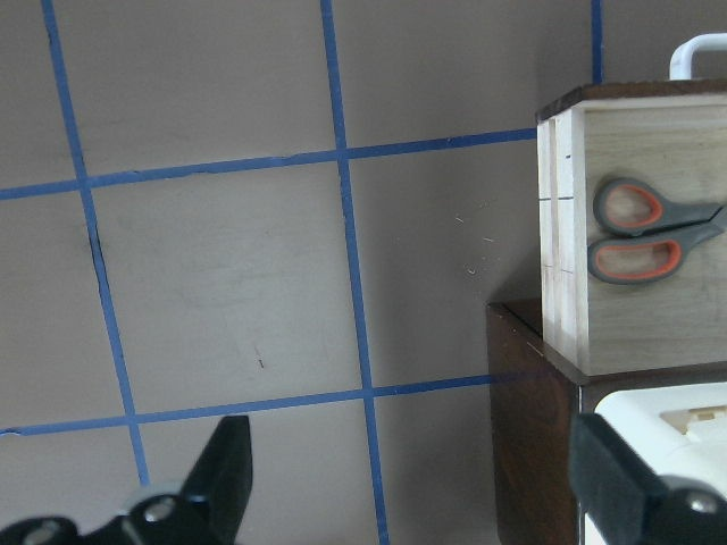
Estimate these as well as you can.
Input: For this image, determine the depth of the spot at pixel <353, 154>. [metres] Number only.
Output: 0.495
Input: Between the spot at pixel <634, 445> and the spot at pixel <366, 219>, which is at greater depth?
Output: spot at pixel <366, 219>
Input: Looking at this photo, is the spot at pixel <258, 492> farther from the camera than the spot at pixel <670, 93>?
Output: yes
